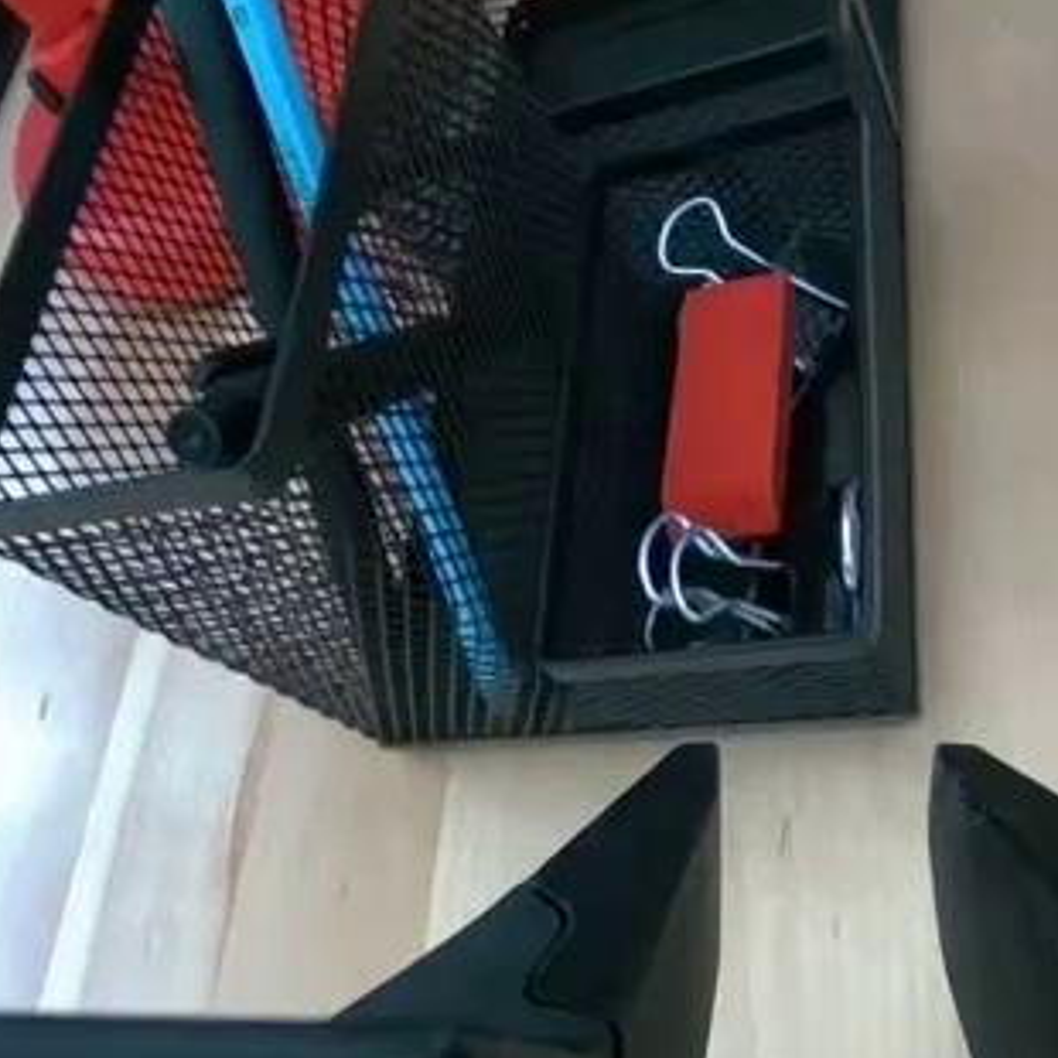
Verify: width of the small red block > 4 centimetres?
No.

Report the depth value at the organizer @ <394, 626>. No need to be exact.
Roughly 18 centimetres.

